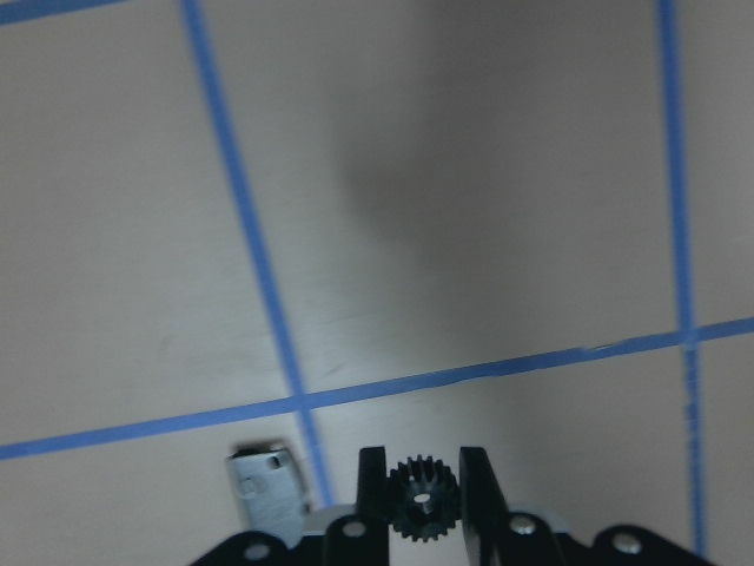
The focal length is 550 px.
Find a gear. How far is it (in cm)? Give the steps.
Location: (436, 515)
Edge pixels: (422, 457), (426, 540)
Apparent span = √((426 - 422)² + (540 - 457)²) = 83 px
True span ≈ 2.3 cm
Depth = focal length · true span / apparent span = 550 · 2.3 / 83 = 15.2 cm
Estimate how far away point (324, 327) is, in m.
0.324
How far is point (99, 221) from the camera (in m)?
0.303
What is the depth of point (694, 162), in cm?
30.6
